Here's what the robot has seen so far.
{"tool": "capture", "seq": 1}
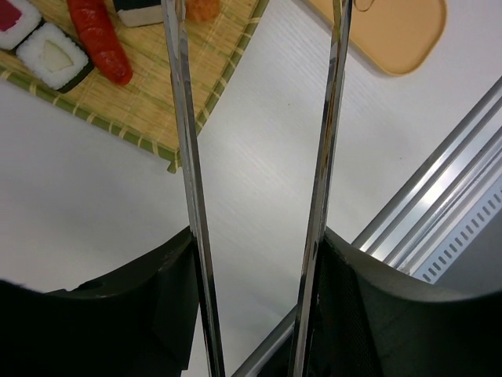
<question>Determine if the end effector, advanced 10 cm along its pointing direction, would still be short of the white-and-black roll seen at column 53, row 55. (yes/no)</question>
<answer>yes</answer>
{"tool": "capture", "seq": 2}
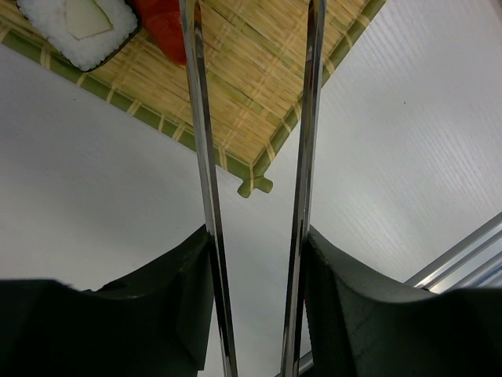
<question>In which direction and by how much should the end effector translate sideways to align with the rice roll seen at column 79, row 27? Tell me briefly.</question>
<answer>Maybe 8.5 cm left.</answer>
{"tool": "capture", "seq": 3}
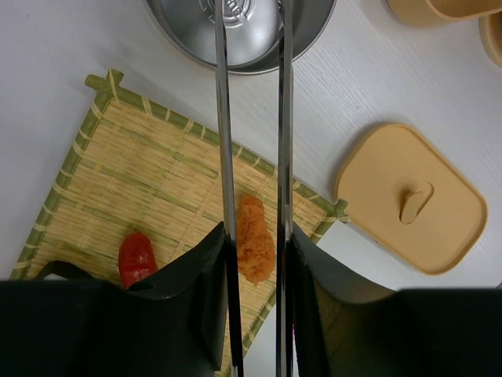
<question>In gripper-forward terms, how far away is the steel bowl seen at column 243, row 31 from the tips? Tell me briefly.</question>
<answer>About 15.2 cm, forward only.</answer>
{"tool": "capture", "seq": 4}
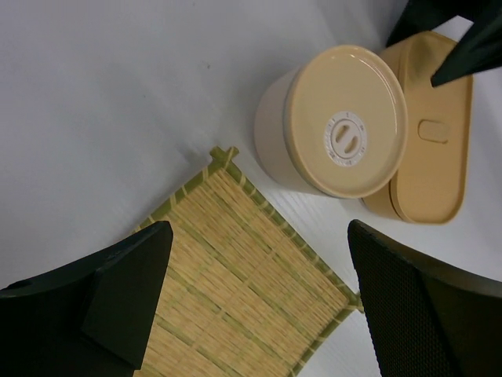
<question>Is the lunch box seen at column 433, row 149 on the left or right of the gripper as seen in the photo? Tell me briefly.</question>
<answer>Right!</answer>
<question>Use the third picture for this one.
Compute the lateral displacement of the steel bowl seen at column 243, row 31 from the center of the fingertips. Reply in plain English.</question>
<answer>1.1 cm left to line up with the steel bowl seen at column 243, row 31.</answer>
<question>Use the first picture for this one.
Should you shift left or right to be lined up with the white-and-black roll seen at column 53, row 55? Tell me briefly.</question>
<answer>Left for the white-and-black roll seen at column 53, row 55.</answer>
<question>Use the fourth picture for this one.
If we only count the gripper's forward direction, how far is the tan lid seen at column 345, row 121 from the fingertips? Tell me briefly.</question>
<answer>10.9 cm in the pointing direction.</answer>
